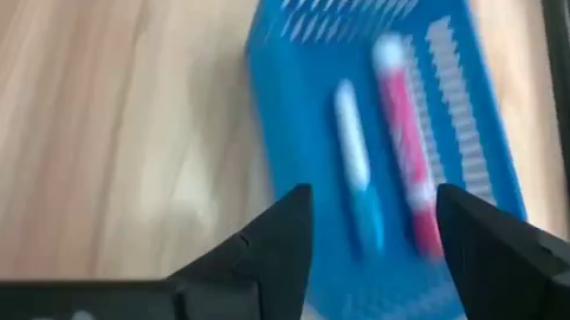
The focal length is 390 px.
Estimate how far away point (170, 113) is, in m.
0.162
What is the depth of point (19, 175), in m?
0.130
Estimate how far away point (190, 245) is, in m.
0.155
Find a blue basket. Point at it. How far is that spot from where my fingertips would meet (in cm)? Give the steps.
Where the fingertips would meet: pixel (376, 196), depth ≈ 10.9 cm
Blue basket: pixel (374, 123), depth ≈ 21.6 cm
Ahead = object depth − fingertip depth = 21.6 − 10.9 = 10.7 cm
Right of the fingertips ≈ 0.9 cm
Down from the fingertips ≈ -2.3 cm
Total distance = √(ahead² + right² + down²) = √(10.7² + 0.9² + (-2.3)²) = 11.0 cm
